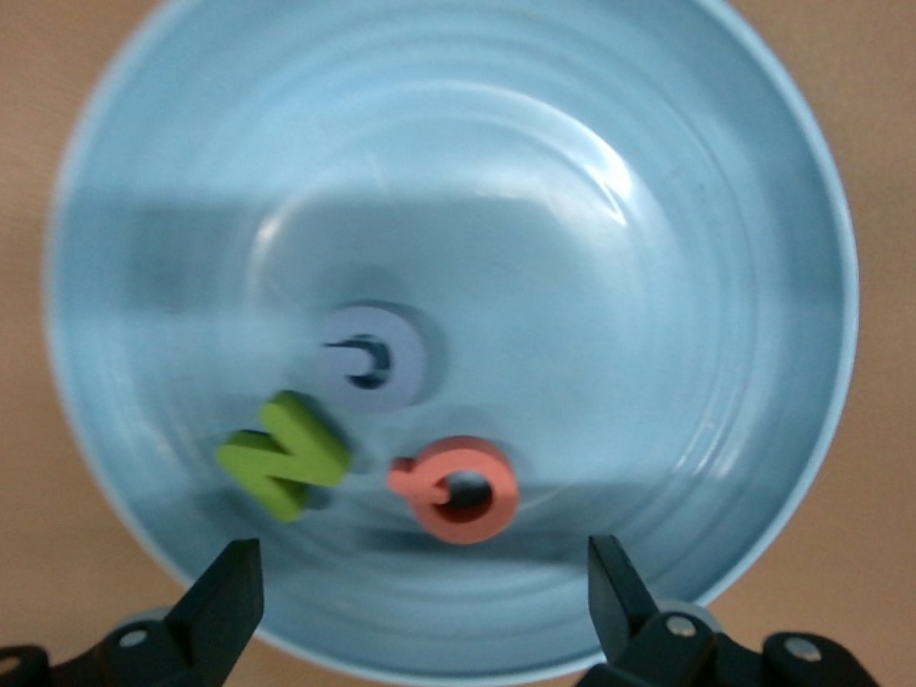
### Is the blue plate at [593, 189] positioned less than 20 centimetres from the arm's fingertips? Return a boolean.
True

